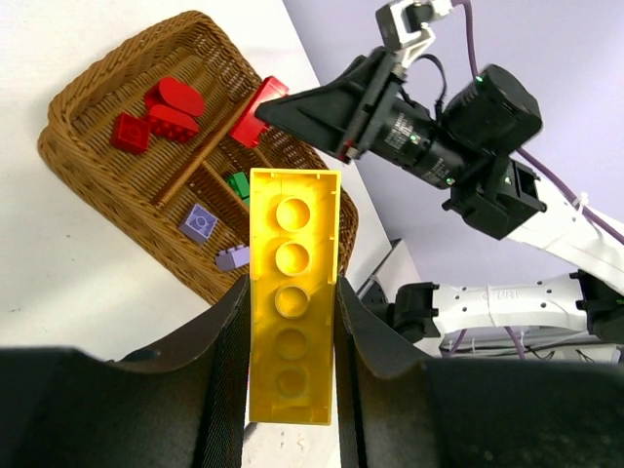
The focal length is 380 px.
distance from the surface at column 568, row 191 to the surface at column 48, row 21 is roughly 579 mm
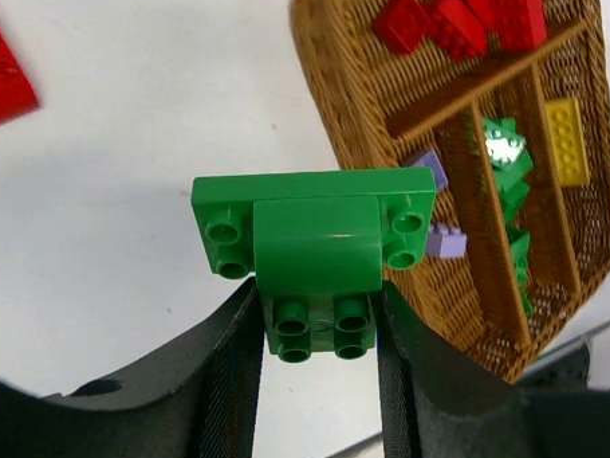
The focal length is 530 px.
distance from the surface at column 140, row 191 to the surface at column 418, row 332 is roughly 259 mm
